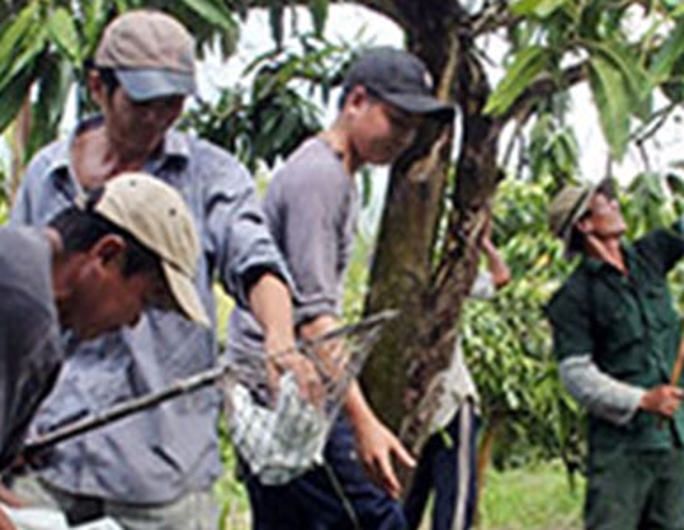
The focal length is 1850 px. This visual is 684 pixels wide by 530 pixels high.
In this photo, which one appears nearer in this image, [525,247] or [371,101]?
[371,101]

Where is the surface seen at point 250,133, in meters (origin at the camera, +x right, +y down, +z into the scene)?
(-0.27, -0.39, 5.58)

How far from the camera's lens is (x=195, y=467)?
370 cm

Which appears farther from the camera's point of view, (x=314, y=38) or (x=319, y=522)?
(x=314, y=38)

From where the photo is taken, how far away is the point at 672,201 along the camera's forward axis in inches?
247

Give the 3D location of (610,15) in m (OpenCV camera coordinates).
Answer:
(0.53, -0.49, 3.67)

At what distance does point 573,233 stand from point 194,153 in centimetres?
190

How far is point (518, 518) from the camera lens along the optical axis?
37.5ft

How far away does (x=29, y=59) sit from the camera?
3.70 m

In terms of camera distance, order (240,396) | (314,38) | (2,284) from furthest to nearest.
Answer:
(314,38) → (240,396) → (2,284)

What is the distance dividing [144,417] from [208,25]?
980 millimetres

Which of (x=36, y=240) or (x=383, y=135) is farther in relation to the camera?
(x=383, y=135)

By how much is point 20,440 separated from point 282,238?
4.37 feet

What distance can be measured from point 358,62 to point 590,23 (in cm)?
82

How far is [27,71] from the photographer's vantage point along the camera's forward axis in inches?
148

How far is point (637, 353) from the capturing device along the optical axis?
5.49m

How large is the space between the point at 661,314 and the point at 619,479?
53cm

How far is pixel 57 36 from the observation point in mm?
3678

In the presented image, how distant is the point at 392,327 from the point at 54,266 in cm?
257

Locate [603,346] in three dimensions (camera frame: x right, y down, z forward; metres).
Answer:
(0.79, 0.24, 5.54)

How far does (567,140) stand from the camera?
6.42 meters

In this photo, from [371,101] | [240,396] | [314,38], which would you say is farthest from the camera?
[314,38]

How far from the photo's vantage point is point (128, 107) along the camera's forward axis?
3659mm
